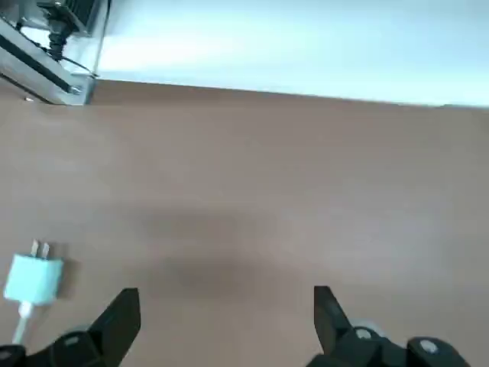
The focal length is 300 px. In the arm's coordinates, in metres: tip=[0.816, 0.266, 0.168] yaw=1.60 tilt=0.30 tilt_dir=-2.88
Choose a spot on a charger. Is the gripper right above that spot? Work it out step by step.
Charger: pixel (34, 275)
Spot straight below the gripper: (249, 263)
Gap right in the image ≈ -0.219 m
Gap up in the image ≈ -0.010 m
Image right, in the arm's axes = (cos(yaw), sin(yaw)) = (cos(1.60), sin(1.60)) = (-0.029, 1.000)
Image up, in the arm's axes = (-sin(yaw), cos(yaw)) = (-1.000, -0.029)
Move = gap right × image right + gap up × image up = -0.219 × (-0.029, 1.000) + (-0.010) × (-1.000, -0.029) = (0.016, -0.219) m
Goal = tip + move = (0.816, 0.266) + (0.016, -0.219) = (0.832, 0.047) m
Distance to move = √(0.016² + (-0.219)²) = 0.220 m
Lined up (within 0.02 m)? 0.220 ≥ 0.02, so no
